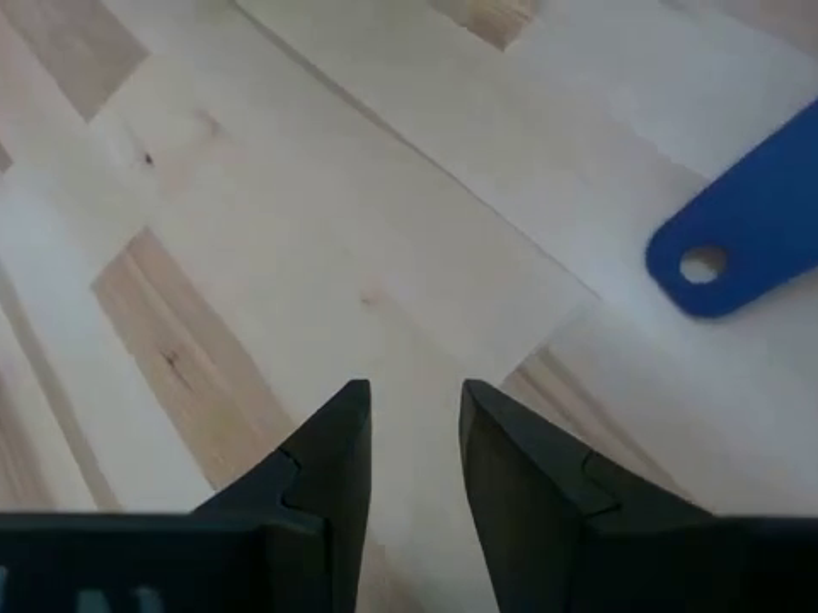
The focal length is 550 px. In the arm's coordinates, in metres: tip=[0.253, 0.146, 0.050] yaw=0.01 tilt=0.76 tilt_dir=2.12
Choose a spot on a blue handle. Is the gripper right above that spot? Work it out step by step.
Blue handle: at (784, 203)
Where the gripper would land: (493, 425)
Error right in the image ≈ 0.075 m
Error up in the image ≈ 0.049 m
Image right, in the arm's axes = (cos(yaw), sin(yaw)) = (cos(0.01), sin(0.01)) = (1.000, 0.010)
Image up, in the arm's axes = (-sin(yaw), cos(yaw)) = (-0.010, 1.000)
Move = error right × image right + error up × image up = 0.075 × (1.000, 0.010) + 0.049 × (-0.010, 1.000) = (0.075, 0.050) m
New position = tip + move = (0.253, 0.146) + (0.075, 0.050) = (0.328, 0.196) m
Length of the move = √(0.075² + 0.050²) = 0.090 m
Lined up (within 0.02 m)? 0.090 ≥ 0.02, so no
